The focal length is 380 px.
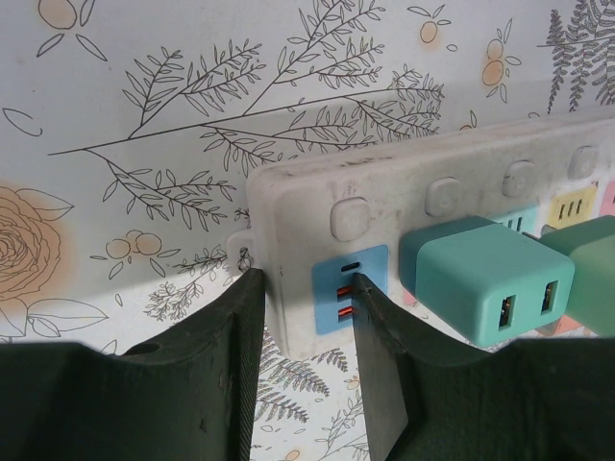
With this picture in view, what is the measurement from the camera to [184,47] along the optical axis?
123mm

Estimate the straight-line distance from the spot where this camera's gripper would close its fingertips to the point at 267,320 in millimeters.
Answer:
24

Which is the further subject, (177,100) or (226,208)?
(226,208)

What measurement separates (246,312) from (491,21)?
6.46 inches

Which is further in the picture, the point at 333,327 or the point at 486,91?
the point at 486,91

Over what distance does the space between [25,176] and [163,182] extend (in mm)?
42

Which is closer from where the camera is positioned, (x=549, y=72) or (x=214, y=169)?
(x=214, y=169)

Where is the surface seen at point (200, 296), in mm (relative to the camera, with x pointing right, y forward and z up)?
(-44, 159, -28)

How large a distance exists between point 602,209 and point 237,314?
20.4 cm

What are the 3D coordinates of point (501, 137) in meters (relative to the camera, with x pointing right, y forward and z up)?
(0.081, 0.154, 0.038)

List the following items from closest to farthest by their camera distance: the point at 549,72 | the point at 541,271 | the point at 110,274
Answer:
the point at 541,271, the point at 110,274, the point at 549,72

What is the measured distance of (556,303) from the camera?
0.412 ft

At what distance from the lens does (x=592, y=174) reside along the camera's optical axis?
18.1 cm

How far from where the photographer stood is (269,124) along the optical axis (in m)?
0.14

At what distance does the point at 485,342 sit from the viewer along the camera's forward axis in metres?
0.12

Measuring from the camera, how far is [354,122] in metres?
0.16

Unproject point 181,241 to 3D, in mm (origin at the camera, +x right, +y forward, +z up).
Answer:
(-48, 147, -4)

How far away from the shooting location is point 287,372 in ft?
0.64

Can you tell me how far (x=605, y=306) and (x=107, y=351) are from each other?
181 millimetres

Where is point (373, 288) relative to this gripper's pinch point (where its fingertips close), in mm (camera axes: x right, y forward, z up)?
(21, -30, 1)

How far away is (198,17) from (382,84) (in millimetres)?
76

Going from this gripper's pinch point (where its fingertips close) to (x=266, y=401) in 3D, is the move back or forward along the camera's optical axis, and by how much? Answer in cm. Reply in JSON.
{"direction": "forward", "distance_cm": 4.8}

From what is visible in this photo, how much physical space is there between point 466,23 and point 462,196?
0.08 m

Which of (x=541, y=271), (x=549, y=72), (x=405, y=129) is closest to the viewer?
(x=541, y=271)

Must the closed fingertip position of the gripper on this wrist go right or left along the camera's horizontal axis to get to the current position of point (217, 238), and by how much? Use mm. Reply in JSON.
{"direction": "left", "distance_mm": 36}

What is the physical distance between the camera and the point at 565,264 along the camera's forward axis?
0.396ft

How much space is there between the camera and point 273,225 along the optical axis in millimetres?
123
